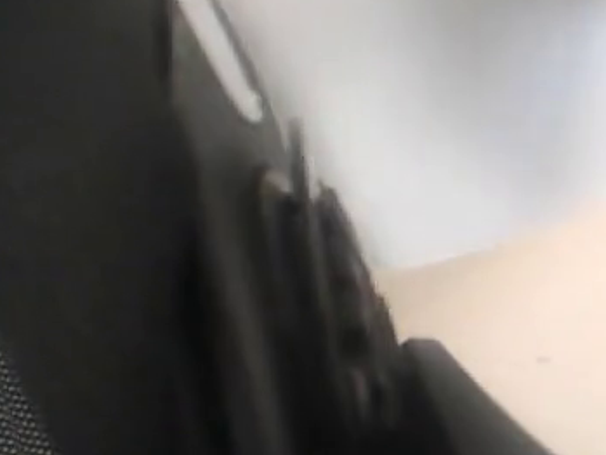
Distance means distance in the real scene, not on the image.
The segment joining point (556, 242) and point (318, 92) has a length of 9.9 centimeters.
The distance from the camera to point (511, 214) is 24.4 centimeters.
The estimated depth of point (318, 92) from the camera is 24.8 centimeters.
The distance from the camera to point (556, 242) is 28.6 centimeters.
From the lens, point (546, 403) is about 27.3 centimeters away.
